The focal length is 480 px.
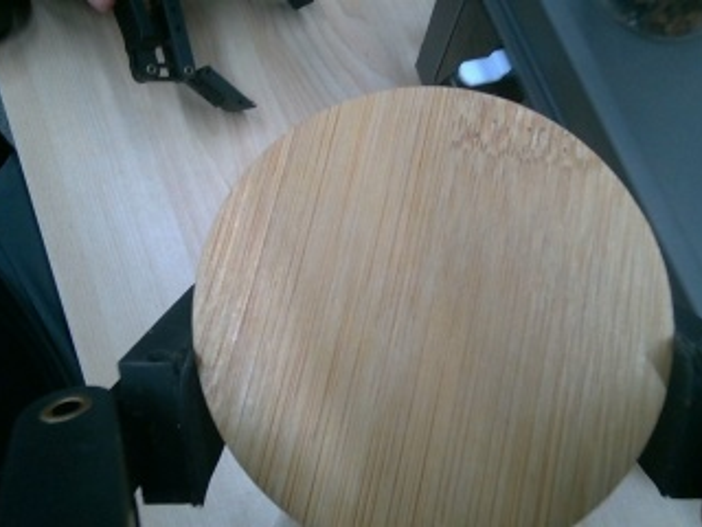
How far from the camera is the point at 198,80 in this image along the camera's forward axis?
29.5cm

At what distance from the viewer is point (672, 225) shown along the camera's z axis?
16.6 cm

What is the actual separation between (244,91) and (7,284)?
8.15 inches

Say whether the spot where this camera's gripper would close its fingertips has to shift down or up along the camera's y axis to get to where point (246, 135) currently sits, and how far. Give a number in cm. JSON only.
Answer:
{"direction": "up", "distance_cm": 9.5}

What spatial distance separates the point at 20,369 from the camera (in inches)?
11.34

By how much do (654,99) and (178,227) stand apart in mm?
273

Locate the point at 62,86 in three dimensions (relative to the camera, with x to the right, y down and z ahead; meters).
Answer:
(-0.198, -0.121, 0.333)

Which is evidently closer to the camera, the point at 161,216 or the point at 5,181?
the point at 161,216

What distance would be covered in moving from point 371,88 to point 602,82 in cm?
19.1

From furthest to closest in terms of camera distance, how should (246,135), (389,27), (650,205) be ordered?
1. (389,27)
2. (246,135)
3. (650,205)

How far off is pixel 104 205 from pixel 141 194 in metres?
0.024

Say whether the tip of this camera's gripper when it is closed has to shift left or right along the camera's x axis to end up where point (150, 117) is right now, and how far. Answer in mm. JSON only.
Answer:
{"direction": "left", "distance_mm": 150}

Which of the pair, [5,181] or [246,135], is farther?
[5,181]

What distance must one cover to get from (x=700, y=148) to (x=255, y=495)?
0.288 metres

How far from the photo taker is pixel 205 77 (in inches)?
11.55

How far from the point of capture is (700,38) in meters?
0.209

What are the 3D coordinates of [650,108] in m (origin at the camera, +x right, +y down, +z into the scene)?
(0.129, -0.067, 0.200)

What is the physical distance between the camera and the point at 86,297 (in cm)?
30.2

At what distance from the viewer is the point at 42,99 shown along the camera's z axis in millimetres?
330

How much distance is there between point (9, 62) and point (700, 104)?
1.367ft

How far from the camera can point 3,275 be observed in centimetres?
32.9

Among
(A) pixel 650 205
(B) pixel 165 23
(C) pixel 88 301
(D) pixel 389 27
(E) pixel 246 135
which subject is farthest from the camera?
(D) pixel 389 27

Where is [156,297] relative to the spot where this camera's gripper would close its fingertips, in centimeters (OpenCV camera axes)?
(-13.5, 1.5, 19.2)

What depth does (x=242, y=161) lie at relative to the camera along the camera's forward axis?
326mm

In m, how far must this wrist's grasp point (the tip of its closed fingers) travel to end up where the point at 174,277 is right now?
0.231

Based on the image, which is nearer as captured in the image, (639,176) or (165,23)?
(639,176)

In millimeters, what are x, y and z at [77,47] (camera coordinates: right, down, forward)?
(-192, -152, 340)
